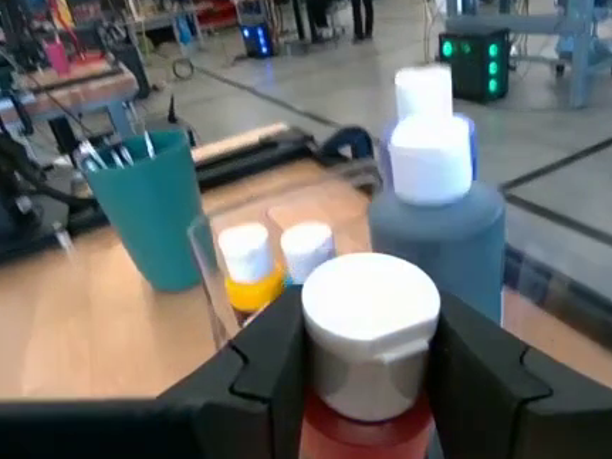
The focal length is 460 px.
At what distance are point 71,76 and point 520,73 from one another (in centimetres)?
333.9

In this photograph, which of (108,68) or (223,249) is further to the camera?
(108,68)

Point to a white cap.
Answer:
(368, 310)

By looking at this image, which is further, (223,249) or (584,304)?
(584,304)

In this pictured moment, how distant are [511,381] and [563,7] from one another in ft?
11.875

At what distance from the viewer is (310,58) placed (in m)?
5.369

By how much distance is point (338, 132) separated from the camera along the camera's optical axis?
570 mm

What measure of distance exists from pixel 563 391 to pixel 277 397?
3.8 centimetres

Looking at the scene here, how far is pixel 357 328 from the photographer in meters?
0.082

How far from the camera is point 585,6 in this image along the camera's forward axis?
105.90 inches

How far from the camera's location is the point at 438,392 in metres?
0.088

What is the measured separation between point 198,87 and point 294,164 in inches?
195.25

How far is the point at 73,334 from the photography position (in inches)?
14.85

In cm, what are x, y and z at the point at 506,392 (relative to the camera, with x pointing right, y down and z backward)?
(2.8, 2.2, -6.2)

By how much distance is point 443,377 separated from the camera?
0.279 feet

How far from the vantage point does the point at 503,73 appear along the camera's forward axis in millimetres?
3197

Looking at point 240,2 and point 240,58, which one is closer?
point 240,2

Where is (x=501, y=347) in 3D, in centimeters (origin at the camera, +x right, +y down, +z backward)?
(3.2, 1.9, -7.3)
